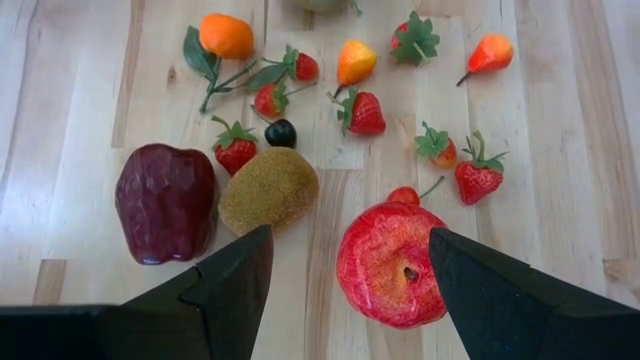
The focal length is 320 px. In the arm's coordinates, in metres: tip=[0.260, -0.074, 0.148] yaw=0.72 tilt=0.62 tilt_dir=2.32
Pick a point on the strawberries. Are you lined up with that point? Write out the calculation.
Strawberries: at (362, 113)
Going straight down, the gripper lands at: (342, 255)
Error right in the image ≈ 0.017 m
Error up in the image ≈ 0.106 m
Image right, in the arm's axes = (cos(yaw), sin(yaw)) = (cos(0.72), sin(0.72)) = (0.752, 0.659)
Image up, in the arm's axes = (-sin(yaw), cos(yaw)) = (-0.659, 0.752)
Move = error right · image right + error up · image up = 0.017 · (0.752, 0.659) + 0.106 · (-0.659, 0.752) = (-0.057, 0.091) m
Target = tip + move = (0.260, -0.074) + (-0.057, 0.091) = (0.203, 0.017) m
Distance to move = √((-0.057)² + 0.091²) = 0.107 m
Lined up (within 0.02 m)? 0.107 ≥ 0.02, so no
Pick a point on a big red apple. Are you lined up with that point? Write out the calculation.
Big red apple: at (388, 262)
Going straight down, the gripper lands at: (342, 255)
Error right in the image ≈ 0.026 m
Error up in the image ≈ -0.004 m
Image right, in the arm's axes = (cos(yaw), sin(yaw)) = (cos(0.72), sin(0.72)) = (0.752, 0.659)
Image up, in the arm's axes = (-sin(yaw), cos(yaw)) = (-0.659, 0.752)
Move = error right · image right + error up · image up = 0.026 · (0.752, 0.659) + (-0.004) · (-0.659, 0.752) = (0.022, 0.014) m
Target = tip + move = (0.260, -0.074) + (0.022, 0.014) = (0.282, -0.060) m
Distance to move = √(0.022² + 0.014²) = 0.026 m
Lined up (within 0.02 m)? 0.026 ≥ 0.02, so no
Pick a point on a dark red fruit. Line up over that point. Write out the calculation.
Dark red fruit: at (164, 200)
Going straight down, the gripper lands at: (342, 255)
Error right in the image ≈ -0.114 m
Error up in the image ≈ 0.034 m
Image right, in the arm's axes = (cos(yaw), sin(yaw)) = (cos(0.72), sin(0.72)) = (0.752, 0.659)
Image up, in the arm's axes = (-sin(yaw), cos(yaw)) = (-0.659, 0.752)
Move = error right · image right + error up · image up = -0.114 · (0.752, 0.659) + 0.034 · (-0.659, 0.752) = (-0.108, -0.050) m
Target = tip + move = (0.260, -0.074) + (-0.108, -0.050) = (0.152, -0.124) m
Distance to move = √((-0.108)² + (-0.050)²) = 0.119 m
Lined up to begin with (within 0.02 m)? 0.119 ≥ 0.02, so no
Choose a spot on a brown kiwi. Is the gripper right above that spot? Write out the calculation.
Brown kiwi: at (267, 190)
Going straight down, the gripper lands at: (342, 255)
Error right in the image ≈ -0.047 m
Error up in the image ≈ 0.042 m
Image right, in the arm's axes = (cos(yaw), sin(yaw)) = (cos(0.72), sin(0.72)) = (0.752, 0.659)
Image up, in the arm's axes = (-sin(yaw), cos(yaw)) = (-0.659, 0.752)
Move = error right · image right + error up · image up = -0.047 · (0.752, 0.659) + 0.042 · (-0.659, 0.752) = (-0.063, 0.001) m
Target = tip + move = (0.260, -0.074) + (-0.063, 0.001) = (0.197, -0.073) m
Distance to move = √((-0.063)² + 0.001²) = 0.063 m
Lined up (within 0.02 m)? 0.063 ≥ 0.02, so no
